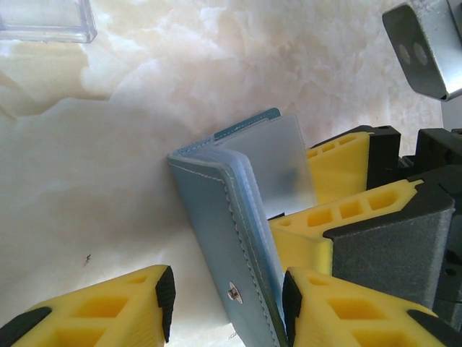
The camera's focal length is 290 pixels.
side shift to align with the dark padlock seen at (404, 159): no dark padlock in view
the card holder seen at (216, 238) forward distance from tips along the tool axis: 27 millimetres
